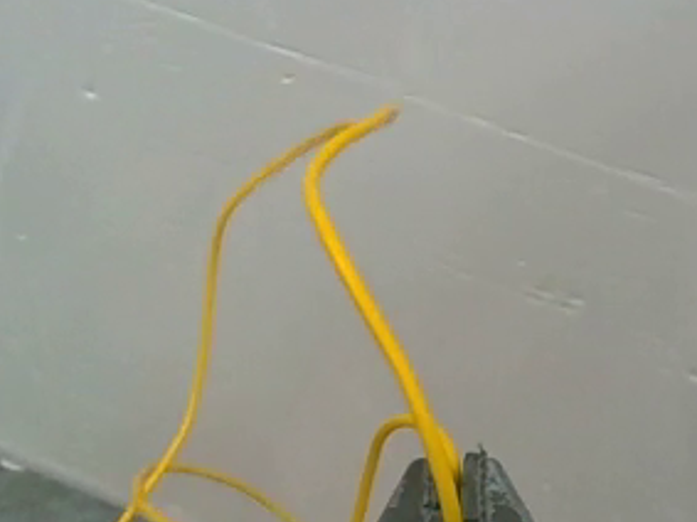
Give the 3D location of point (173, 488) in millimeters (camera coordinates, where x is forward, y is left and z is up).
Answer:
(470, 75, -100)

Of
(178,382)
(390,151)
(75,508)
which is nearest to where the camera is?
(390,151)

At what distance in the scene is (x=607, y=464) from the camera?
36.6cm

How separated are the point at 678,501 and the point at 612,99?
150 millimetres

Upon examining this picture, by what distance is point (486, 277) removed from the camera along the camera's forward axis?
34.8cm

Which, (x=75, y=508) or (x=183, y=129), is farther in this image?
(x=75, y=508)

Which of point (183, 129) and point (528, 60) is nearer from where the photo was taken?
point (528, 60)

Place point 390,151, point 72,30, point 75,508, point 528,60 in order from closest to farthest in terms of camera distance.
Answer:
1. point 528,60
2. point 390,151
3. point 72,30
4. point 75,508

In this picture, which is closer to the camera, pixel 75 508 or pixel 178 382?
pixel 178 382

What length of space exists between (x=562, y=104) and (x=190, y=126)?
0.128 m

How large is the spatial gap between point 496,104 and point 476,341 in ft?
0.285

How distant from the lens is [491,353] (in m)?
0.362

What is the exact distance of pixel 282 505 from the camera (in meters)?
0.447

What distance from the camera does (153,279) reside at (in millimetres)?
410

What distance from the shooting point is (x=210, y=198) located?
14.93 inches

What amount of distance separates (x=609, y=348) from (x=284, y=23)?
144mm

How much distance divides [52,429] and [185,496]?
6.7 cm

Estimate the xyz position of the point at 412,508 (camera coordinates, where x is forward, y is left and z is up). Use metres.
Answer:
(0.118, -0.007, -0.028)

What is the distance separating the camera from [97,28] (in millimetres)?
362

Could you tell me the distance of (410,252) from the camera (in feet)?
1.165

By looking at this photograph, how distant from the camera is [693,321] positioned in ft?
1.060

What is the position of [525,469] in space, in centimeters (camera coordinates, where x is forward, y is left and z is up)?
(38.2, -6.5, -7.6)

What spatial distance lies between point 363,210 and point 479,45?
0.072 m
